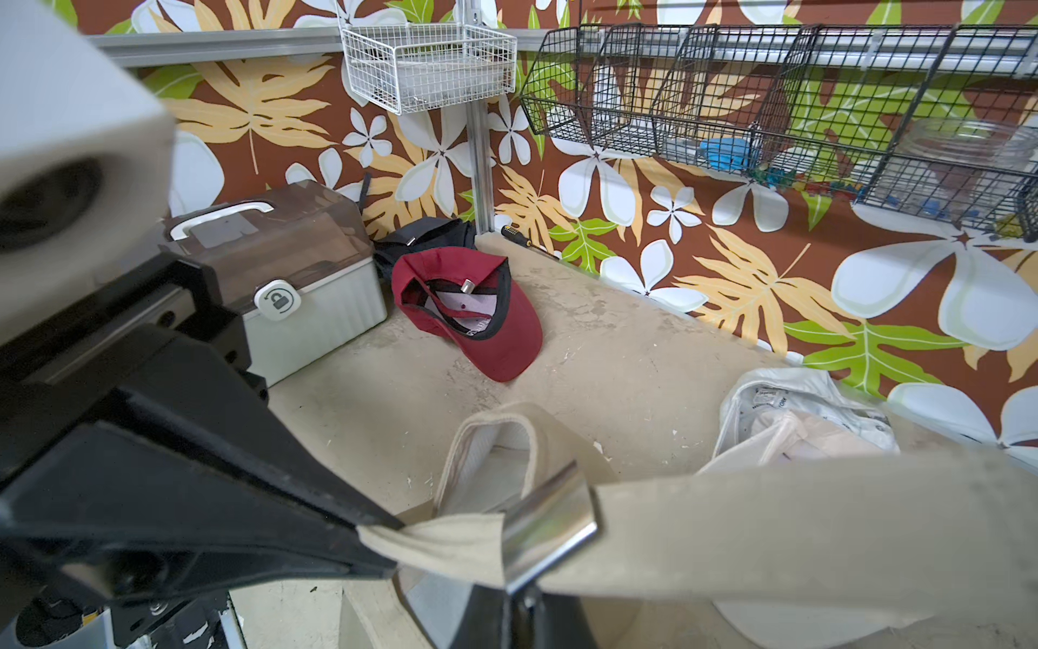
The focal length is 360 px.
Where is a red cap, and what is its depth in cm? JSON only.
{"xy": [459, 296], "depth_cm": 64.3}
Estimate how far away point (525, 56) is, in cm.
69.2
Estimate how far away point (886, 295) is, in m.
0.49
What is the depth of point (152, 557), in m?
0.10
